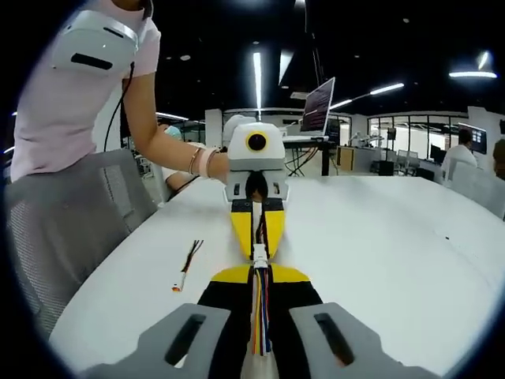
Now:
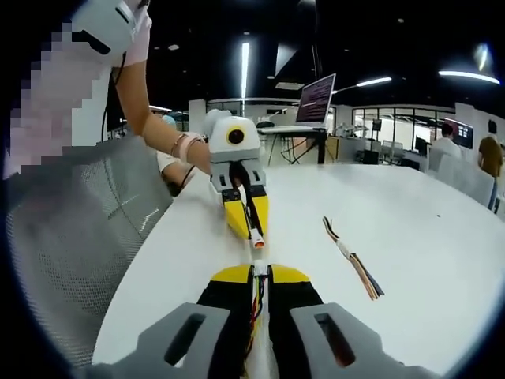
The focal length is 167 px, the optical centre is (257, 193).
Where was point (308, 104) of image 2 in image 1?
[311, 112]
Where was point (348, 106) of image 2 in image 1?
[363, 116]
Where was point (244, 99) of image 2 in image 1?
[260, 110]
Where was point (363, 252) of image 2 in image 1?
[327, 290]
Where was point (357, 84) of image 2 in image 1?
[371, 92]
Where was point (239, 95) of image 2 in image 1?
[254, 105]
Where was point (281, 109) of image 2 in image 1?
[297, 119]
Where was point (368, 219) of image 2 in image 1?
[353, 245]
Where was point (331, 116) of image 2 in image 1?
[347, 126]
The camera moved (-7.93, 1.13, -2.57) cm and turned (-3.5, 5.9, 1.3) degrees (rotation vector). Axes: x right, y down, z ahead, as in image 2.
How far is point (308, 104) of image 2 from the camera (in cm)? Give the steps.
Same point in image 1: (311, 112)
Lens distortion: too large to triangulate
Estimated depth ≈ 70.8 cm
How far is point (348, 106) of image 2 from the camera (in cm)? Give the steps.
Same point in image 1: (363, 116)
Lens distortion: too large to triangulate
Estimated depth ≈ 508.5 cm
